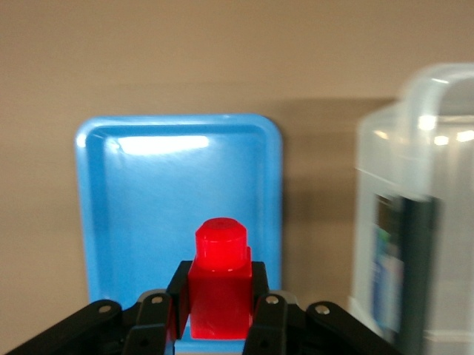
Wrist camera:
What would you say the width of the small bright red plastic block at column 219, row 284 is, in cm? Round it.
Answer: About 3 cm.
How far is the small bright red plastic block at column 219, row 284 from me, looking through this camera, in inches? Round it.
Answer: About 5 in.
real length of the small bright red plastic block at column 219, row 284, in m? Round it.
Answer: About 0.06 m.
